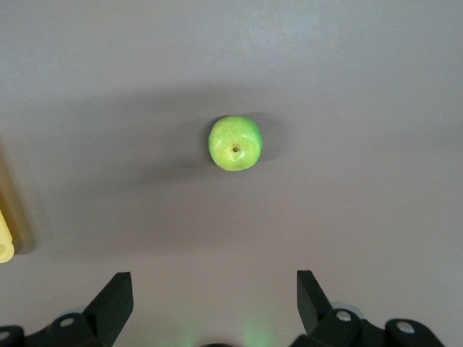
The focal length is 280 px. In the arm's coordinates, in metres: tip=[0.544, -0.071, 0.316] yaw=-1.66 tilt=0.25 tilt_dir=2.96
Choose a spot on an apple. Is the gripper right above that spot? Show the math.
Apple: at (235, 137)
Going straight down, the gripper lands at: (227, 154)
Gap right in the picture ≈ 0.011 m
Gap up in the picture ≈ 0.023 m
Picture right, in the arm's axes = (cos(yaw), sin(yaw)) = (cos(-1.66), sin(-1.66)) = (-0.089, -0.996)
Picture up, in the arm's axes = (-sin(yaw), cos(yaw)) = (0.996, -0.089)
Move = gap right × picture right + gap up × picture up = 0.011 × (-0.089, -0.996) + 0.023 × (0.996, -0.089) = (0.022, -0.013) m
New position = tip + move = (0.544, -0.071) + (0.022, -0.013) = (0.566, -0.084) m
Distance to move = √(0.022² + (-0.013)²) = 0.026 m
Lined up (within 0.02 m)? 0.026 ≥ 0.02, so no
